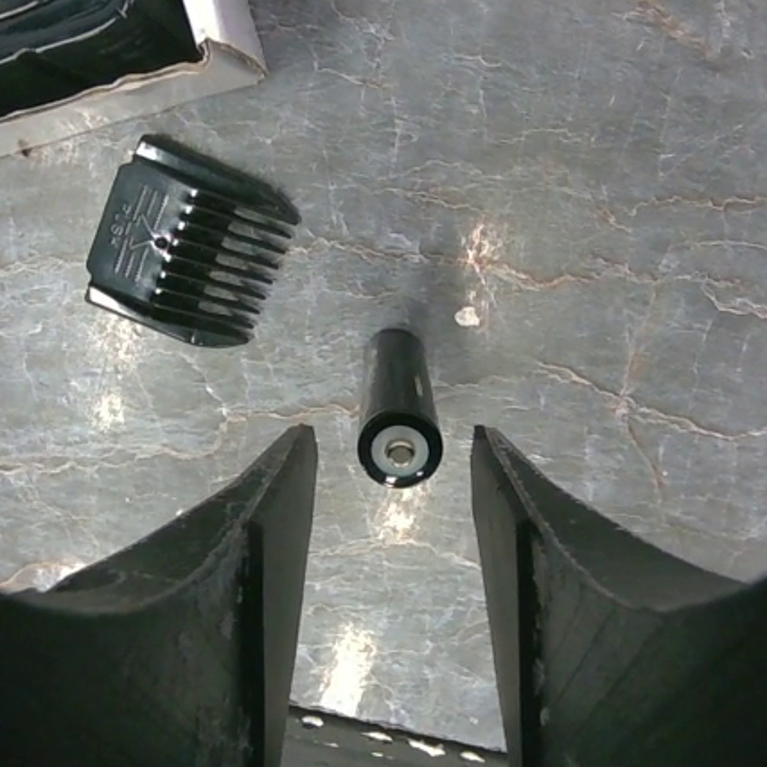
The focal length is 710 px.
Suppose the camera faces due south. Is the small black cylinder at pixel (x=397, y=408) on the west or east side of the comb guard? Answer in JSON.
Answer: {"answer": "west"}
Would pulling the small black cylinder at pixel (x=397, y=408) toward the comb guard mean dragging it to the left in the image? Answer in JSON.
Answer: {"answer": "yes"}
